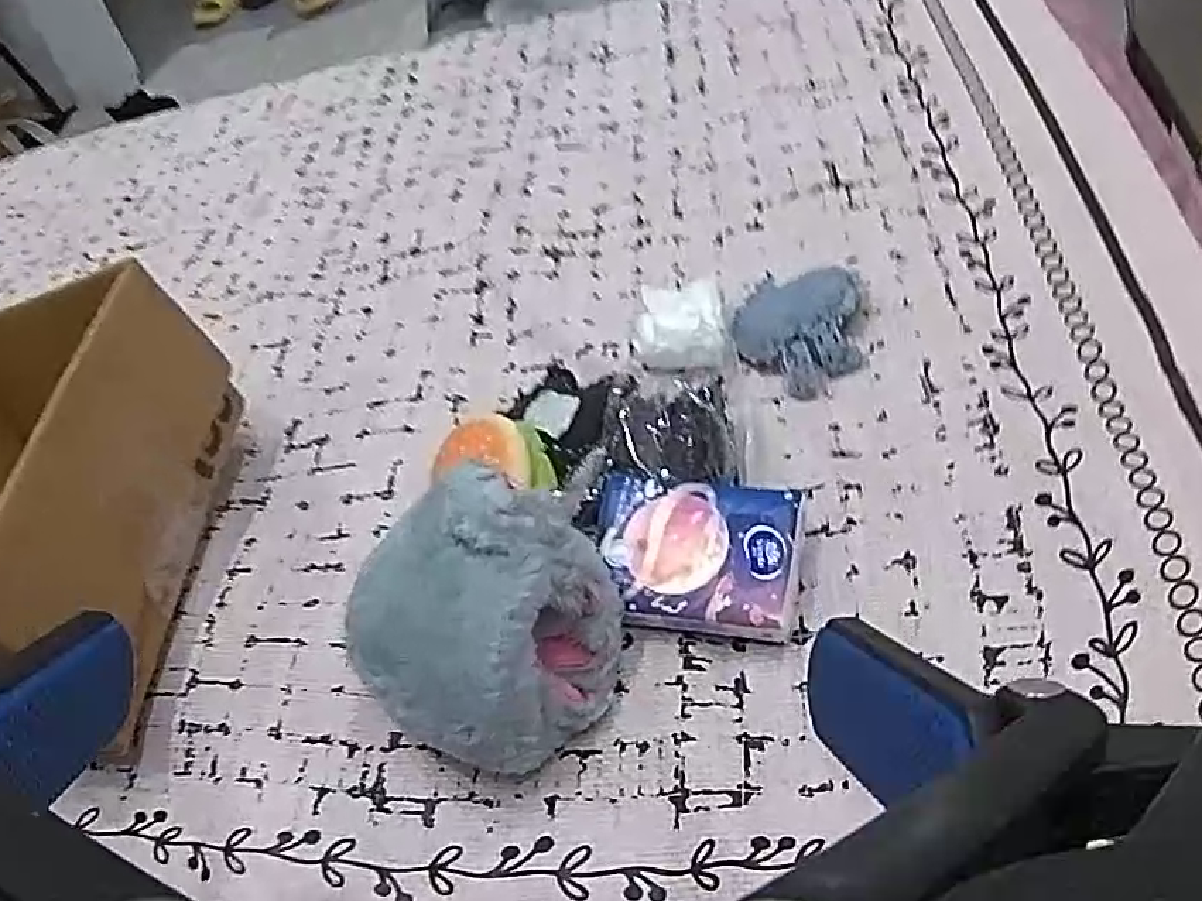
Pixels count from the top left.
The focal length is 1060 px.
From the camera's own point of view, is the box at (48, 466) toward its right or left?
left

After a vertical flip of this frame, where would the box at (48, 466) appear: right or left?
left

